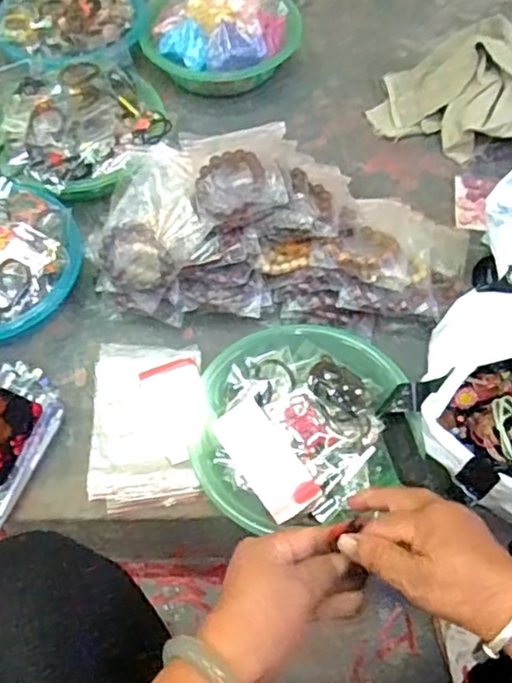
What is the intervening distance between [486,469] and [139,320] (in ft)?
1.43

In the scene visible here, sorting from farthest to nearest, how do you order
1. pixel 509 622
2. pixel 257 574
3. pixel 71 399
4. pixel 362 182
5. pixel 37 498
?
1. pixel 362 182
2. pixel 71 399
3. pixel 37 498
4. pixel 257 574
5. pixel 509 622

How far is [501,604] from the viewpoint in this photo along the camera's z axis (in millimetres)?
352

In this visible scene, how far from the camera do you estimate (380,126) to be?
980 mm

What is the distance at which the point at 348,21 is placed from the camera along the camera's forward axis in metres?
1.11

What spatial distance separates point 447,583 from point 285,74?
0.87 meters

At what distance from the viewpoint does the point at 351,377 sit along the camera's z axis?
0.69 m

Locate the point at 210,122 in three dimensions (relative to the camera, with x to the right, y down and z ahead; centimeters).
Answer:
(-6.7, -31.8, 95.8)

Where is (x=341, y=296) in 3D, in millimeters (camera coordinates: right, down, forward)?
(100, -52, 764)

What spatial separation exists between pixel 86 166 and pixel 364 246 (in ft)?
1.23

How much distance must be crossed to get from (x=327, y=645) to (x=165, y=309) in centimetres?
46.2

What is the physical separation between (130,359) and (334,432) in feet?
0.88

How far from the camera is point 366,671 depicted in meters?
0.76

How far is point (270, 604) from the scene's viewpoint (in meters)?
0.37

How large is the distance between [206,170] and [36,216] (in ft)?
0.69

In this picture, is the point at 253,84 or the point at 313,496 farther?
the point at 253,84

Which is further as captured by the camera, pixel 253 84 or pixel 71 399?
pixel 253 84

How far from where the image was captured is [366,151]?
0.95 meters

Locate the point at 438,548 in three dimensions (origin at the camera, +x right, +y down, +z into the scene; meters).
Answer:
(0.109, 0.123, 0.376)

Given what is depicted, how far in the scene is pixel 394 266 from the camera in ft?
2.44

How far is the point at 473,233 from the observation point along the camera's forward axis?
2.880 feet

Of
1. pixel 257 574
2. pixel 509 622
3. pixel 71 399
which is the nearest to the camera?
pixel 509 622
